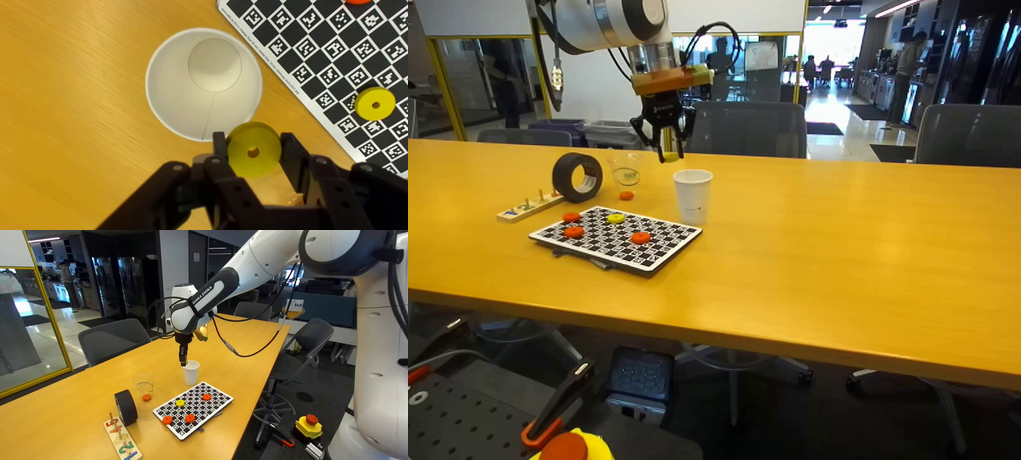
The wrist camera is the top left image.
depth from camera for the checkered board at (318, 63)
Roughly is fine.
~0.27 m
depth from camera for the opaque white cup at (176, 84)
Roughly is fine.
~0.25 m
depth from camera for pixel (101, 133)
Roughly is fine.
~0.35 m
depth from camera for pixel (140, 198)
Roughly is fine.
~0.10 m
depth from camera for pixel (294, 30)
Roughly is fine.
~0.26 m
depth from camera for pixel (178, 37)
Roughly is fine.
~0.19 m
